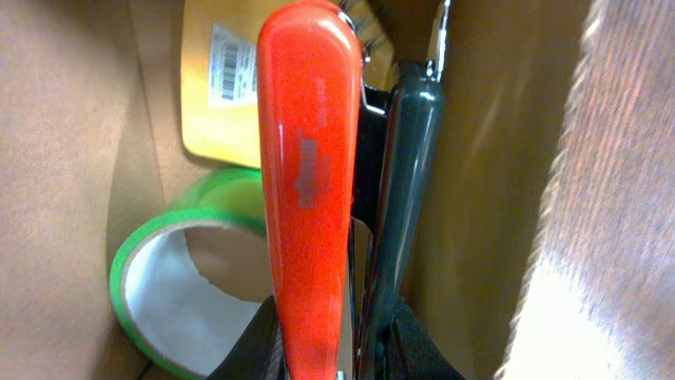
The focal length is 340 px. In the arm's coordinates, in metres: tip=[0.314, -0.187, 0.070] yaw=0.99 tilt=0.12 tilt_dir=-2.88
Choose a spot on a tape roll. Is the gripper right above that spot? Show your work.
Tape roll: pixel (184, 320)
Going straight down, the gripper lands at: (334, 311)
Offset right in the image: about -0.075 m
Offset up in the image: about -0.049 m
Image right, in the arm's axes = (cos(yaw), sin(yaw)) = (cos(0.99), sin(0.99)) = (0.549, 0.836)
Image up, in the arm's axes = (-sin(yaw), cos(yaw)) = (-0.836, 0.549)
Move = offset right * image right + offset up * image up = -0.075 * (0.549, 0.836) + (-0.049) * (-0.836, 0.549) = (0.000, -0.090) m
New position = tip + move = (0.314, -0.187) + (0.000, -0.090) = (0.314, -0.277) m
Distance to move = sqrt(0.000^2 + (-0.090)^2) = 0.090 m
Lined up (within 0.02 m)? 0.090 >= 0.02, so no
